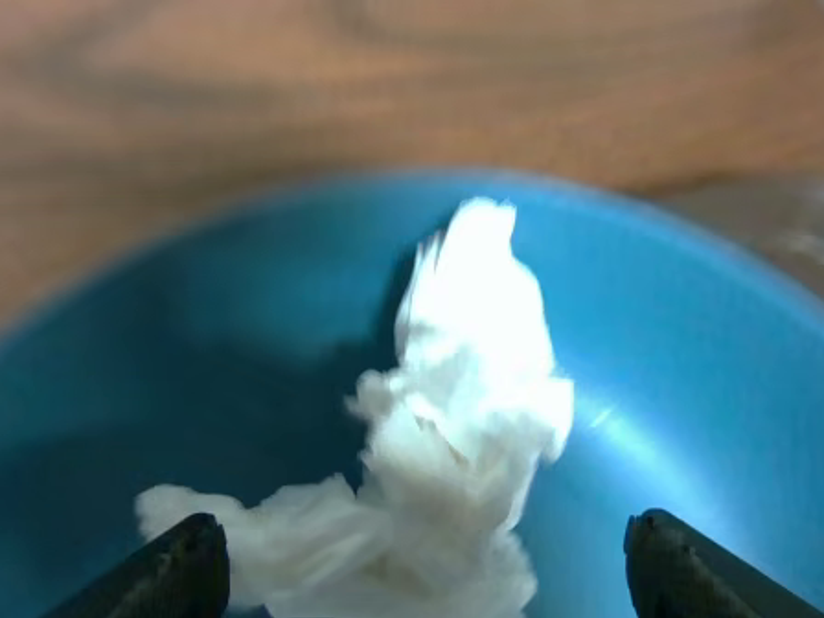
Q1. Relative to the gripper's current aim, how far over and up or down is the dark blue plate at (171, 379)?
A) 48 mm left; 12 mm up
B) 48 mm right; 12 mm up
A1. A

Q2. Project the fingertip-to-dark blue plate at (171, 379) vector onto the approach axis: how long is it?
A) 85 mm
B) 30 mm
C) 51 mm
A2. B

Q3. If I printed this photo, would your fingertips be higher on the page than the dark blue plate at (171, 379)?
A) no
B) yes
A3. A

